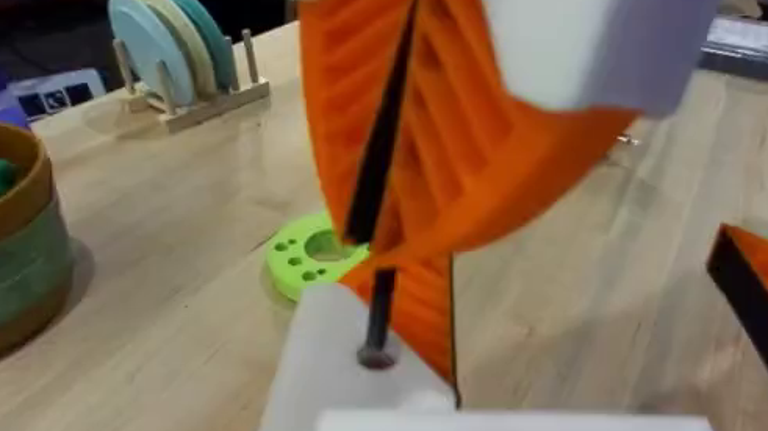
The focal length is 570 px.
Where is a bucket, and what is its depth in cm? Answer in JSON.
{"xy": [11, 261], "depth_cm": 31.8}
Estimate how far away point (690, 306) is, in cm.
40.9
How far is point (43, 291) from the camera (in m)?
0.34
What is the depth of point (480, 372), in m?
0.35
